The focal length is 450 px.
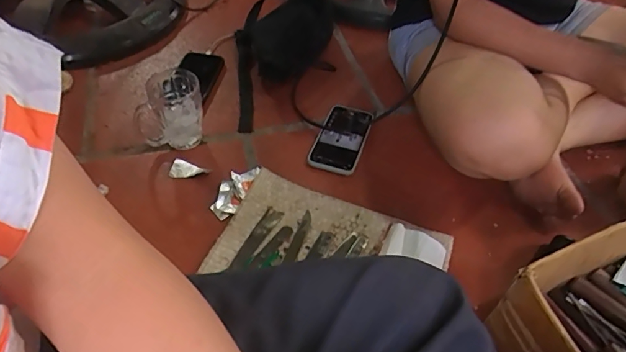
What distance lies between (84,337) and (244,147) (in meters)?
0.54

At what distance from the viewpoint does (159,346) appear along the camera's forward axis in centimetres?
22.8

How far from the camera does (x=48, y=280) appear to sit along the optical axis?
22.5cm

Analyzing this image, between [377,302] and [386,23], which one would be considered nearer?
[377,302]

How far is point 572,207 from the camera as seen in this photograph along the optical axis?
60.9cm

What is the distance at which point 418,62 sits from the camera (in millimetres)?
750

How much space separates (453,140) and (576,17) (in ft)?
1.41

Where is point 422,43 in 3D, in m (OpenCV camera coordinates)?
(0.182, -0.222, 0.752)

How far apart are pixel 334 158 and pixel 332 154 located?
0.01 meters

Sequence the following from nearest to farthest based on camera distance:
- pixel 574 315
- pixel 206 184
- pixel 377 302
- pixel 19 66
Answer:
1. pixel 19 66
2. pixel 377 302
3. pixel 574 315
4. pixel 206 184

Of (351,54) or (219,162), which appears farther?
(351,54)

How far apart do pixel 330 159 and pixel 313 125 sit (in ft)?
0.29

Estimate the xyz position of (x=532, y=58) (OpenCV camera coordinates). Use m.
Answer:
(0.300, -0.161, 0.616)

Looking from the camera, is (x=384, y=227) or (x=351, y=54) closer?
(x=384, y=227)

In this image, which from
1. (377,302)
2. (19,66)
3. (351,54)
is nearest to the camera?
(19,66)

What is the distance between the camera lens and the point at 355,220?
651 mm

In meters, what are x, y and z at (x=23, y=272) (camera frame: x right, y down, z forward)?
(-0.145, 0.048, 0.223)

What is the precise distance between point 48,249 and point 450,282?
298mm

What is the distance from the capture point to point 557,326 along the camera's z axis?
40.1 cm

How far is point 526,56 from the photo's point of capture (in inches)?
24.45

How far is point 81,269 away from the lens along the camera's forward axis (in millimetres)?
229

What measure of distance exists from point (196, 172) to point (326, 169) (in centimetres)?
20.4

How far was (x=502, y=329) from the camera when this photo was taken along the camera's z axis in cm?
49.6
